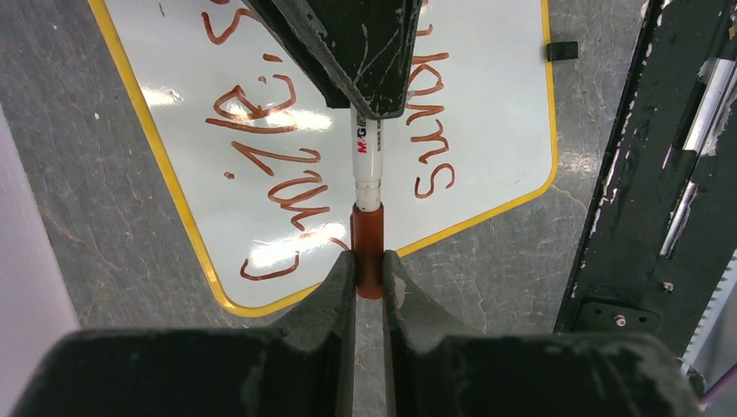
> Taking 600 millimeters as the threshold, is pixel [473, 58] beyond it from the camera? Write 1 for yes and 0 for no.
0
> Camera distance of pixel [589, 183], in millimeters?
Around 337 millimeters.
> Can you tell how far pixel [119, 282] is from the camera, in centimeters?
Somewhere near 55.1 centimeters.
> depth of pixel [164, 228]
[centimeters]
Looks like 48.8 centimeters.
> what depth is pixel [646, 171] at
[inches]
It's about 12.7 inches away.
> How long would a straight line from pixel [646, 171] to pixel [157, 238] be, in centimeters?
My estimate is 55.6 centimeters.
